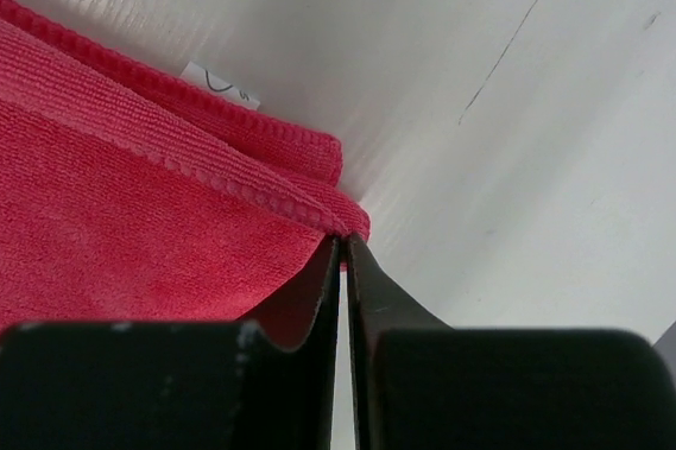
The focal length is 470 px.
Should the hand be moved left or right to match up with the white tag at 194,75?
Left
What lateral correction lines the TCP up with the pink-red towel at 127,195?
2.7 inches to the left
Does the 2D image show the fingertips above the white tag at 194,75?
No
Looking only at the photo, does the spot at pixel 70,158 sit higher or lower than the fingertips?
Higher
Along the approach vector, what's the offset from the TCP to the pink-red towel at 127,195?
0.4 inches
